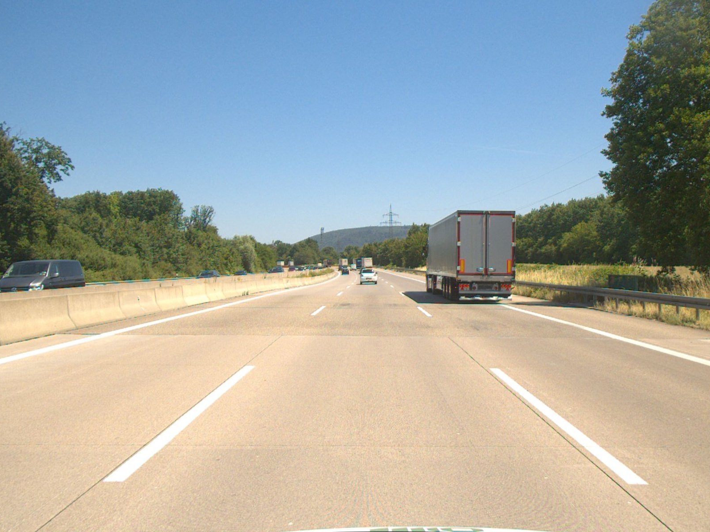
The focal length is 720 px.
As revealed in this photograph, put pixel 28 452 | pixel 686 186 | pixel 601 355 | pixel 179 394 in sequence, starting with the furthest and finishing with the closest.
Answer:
1. pixel 686 186
2. pixel 601 355
3. pixel 179 394
4. pixel 28 452

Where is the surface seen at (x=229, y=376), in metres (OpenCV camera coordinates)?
(-1.77, 1.49, 10.26)

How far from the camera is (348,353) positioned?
12913 mm

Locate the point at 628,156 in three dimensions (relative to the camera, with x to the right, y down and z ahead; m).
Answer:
(11.41, -4.35, 29.38)

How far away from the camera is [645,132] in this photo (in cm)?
2887

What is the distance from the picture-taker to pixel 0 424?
7.20 metres

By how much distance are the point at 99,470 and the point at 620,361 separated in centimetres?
888

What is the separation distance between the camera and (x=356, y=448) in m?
6.10

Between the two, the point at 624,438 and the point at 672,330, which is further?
the point at 672,330

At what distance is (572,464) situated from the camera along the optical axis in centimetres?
556

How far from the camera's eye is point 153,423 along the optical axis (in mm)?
7144

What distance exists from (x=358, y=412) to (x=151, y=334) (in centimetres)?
999

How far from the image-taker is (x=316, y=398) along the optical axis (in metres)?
8.44

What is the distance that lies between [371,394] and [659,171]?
25.5 metres

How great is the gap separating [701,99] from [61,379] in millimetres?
29222

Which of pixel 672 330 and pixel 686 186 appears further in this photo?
pixel 686 186

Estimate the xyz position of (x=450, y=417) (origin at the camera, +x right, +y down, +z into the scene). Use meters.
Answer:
(0.99, 1.50, 7.37)

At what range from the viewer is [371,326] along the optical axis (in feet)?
62.1

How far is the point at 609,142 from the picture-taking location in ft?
102

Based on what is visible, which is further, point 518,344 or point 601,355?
point 518,344

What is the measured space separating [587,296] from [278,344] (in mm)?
21375

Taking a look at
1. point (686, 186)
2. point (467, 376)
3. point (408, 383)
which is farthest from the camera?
point (686, 186)

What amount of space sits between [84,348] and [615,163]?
26163 mm
